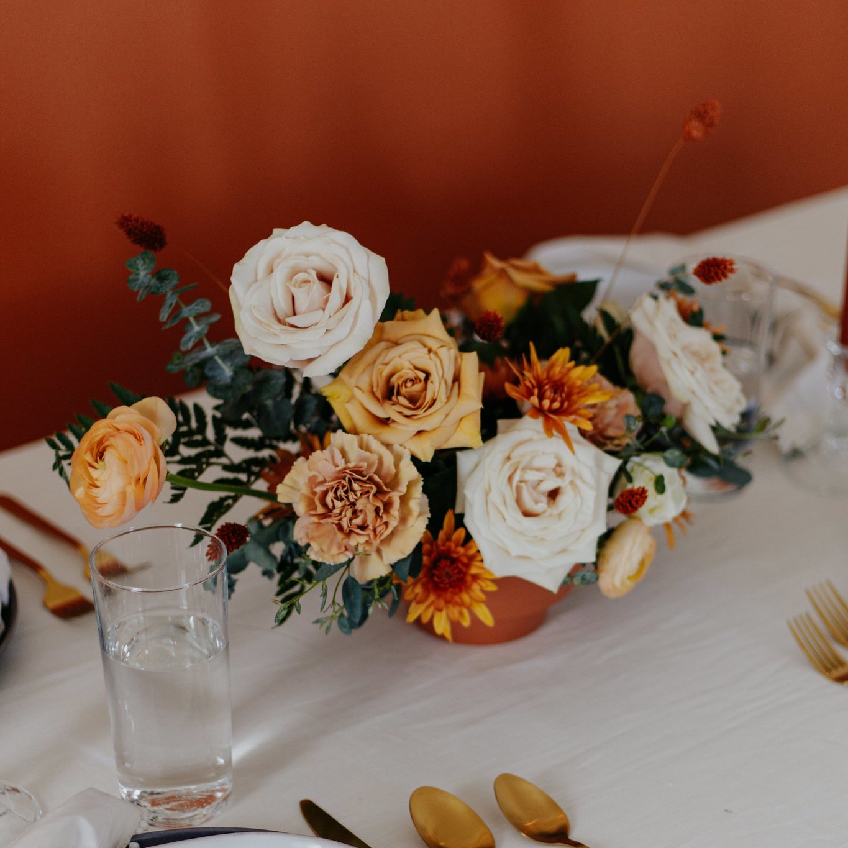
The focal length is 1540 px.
[INFO] nearer of the clear drinking glass seen at (166, 669) and the flower stem seen at (643, 212): the clear drinking glass
[INFO] lens-to-floral centerpiece seen at (420, 427) distance: 786 millimeters
[INFO] the white rose seen at (534, 501)–the flower stem seen at (643, 212) distance: 201 millimeters
[INFO] 3D distance between the clear drinking glass seen at (166, 669) and the surface at (51, 619): 210 millimeters
[INFO] the terracotta vase seen at (507, 613) depth: 899 millimeters
[INFO] range to the white rose seen at (534, 501): 819 millimeters
